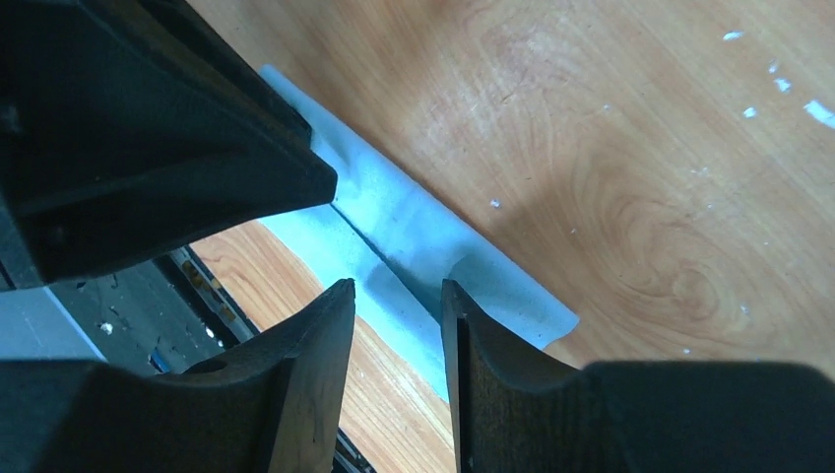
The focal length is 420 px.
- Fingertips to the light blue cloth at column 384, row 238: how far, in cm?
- 1.9 centimeters
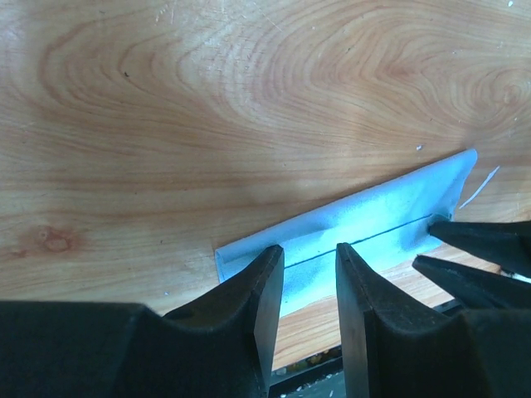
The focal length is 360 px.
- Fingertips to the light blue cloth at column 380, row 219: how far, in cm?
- 4.4 centimeters
